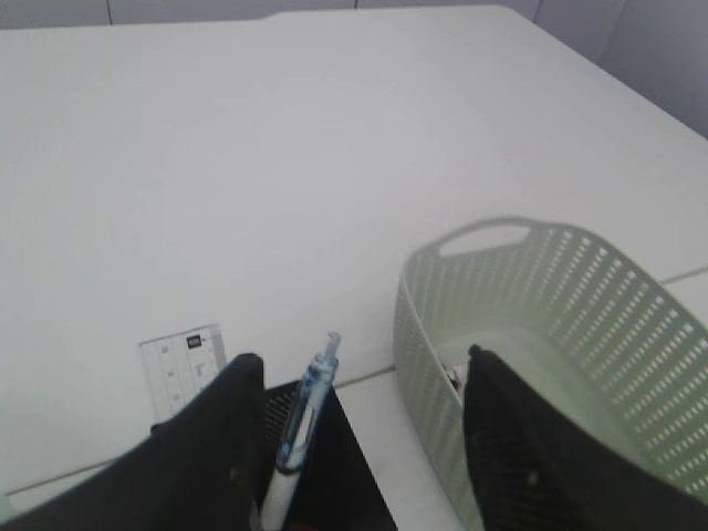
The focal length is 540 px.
Operator: Reading the objects left to right like words in a sentence, does the ruler at (185, 366) come after or before the blue pen at (301, 425)?
A: after
B: before
Robot: B
Operator: A puck slides from the ruler at (185, 366) horizontally toward the left border of the image. Will it go over the image's central vertical line?
A: no
B: yes
Robot: A
